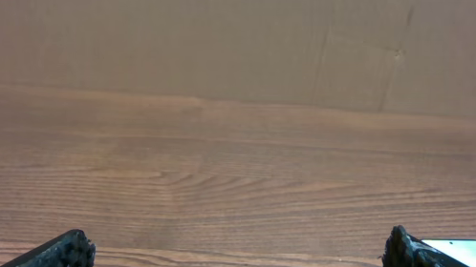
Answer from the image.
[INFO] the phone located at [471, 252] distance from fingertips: 33 cm
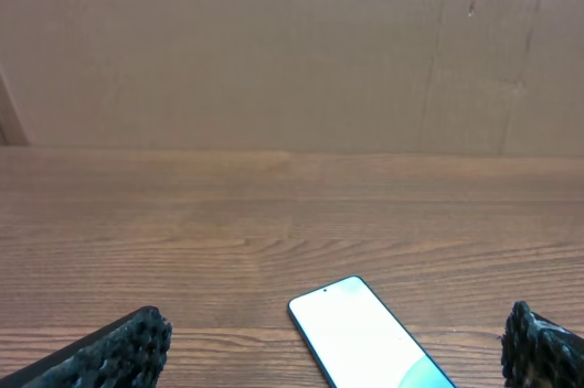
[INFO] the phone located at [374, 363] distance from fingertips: 19 cm
